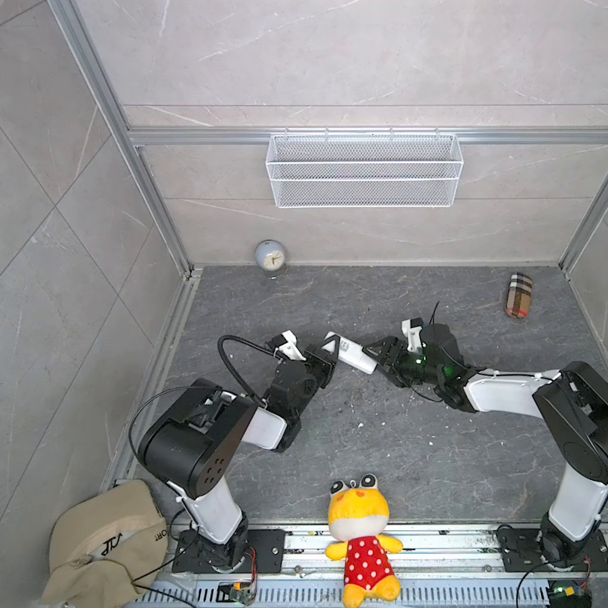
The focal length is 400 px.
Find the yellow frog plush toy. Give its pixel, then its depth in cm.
(358, 510), 72.6 cm
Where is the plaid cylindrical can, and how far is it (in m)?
(519, 288), 1.132 m
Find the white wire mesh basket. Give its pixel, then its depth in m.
(421, 173), 0.903 m
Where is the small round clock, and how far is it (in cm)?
(269, 254), 115.7 cm
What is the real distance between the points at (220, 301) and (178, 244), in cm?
21.7
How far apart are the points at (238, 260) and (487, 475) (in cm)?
90.6
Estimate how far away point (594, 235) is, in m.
1.15
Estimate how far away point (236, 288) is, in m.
1.17
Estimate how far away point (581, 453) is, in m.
0.50
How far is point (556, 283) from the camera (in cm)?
119.9
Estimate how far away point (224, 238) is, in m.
1.19
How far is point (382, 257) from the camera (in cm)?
125.1
